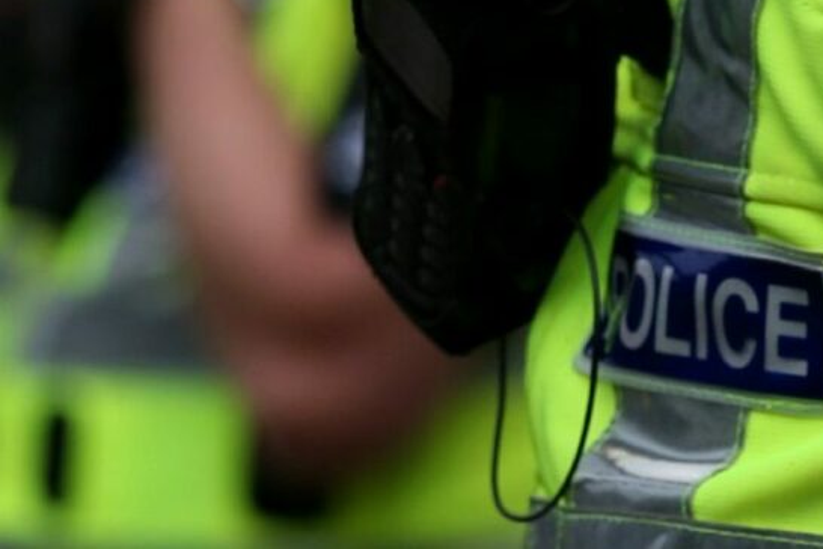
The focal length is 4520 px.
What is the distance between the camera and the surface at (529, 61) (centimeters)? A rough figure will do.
The depth is 144 centimeters.
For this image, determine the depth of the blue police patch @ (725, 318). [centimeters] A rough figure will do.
The camera is 141 centimeters from the blue police patch @ (725, 318).
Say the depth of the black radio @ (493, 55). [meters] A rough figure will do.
Its depth is about 1.44 meters.
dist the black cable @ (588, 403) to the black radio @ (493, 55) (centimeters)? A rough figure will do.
Around 12 centimeters.
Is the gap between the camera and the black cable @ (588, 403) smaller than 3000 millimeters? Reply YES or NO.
YES
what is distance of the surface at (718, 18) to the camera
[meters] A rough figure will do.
1.41 meters from the camera.
